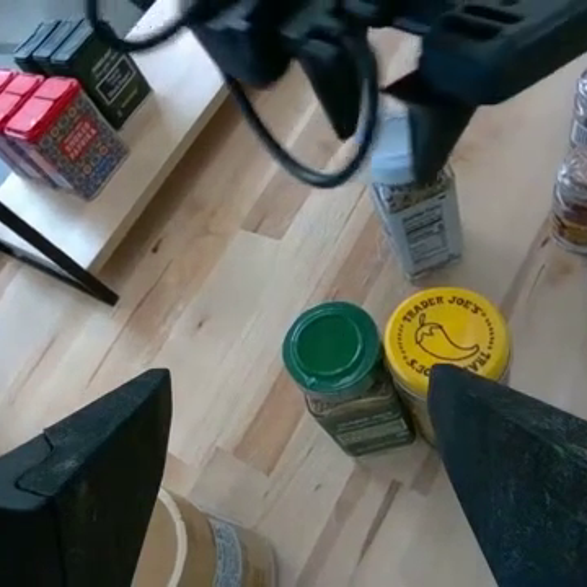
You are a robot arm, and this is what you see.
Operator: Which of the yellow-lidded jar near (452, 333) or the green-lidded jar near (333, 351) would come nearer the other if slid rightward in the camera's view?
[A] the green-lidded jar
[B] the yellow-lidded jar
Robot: A
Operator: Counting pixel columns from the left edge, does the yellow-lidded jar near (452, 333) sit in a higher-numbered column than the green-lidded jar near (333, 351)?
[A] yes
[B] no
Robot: A
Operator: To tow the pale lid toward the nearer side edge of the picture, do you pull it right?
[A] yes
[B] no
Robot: A
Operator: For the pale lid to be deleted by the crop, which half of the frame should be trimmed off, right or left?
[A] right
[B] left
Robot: A
